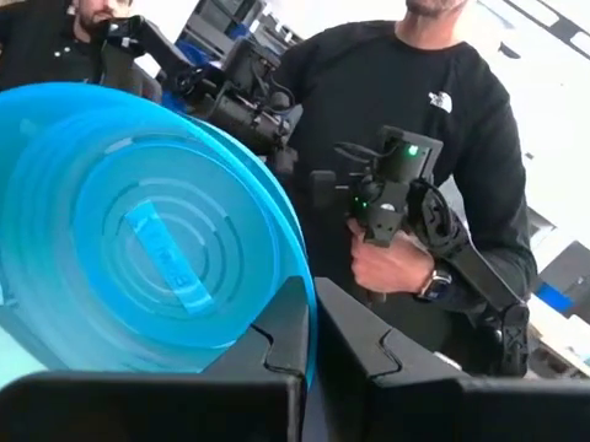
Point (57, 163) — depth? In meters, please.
About 0.120 m.
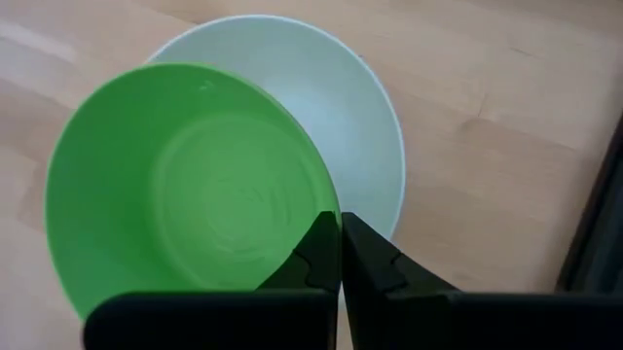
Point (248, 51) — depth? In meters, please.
About 0.178 m.
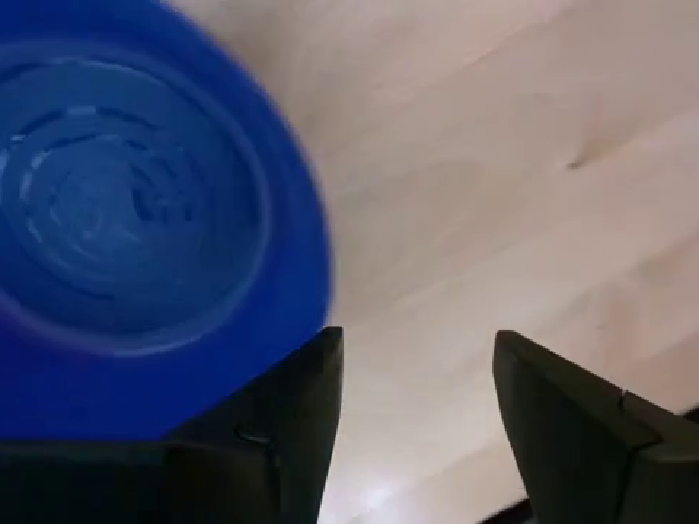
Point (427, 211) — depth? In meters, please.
About 0.156 m.
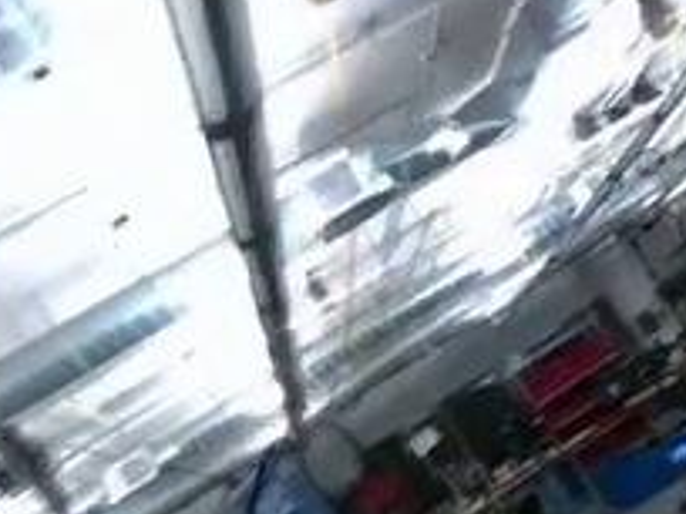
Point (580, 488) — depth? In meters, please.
About 5.656 m.
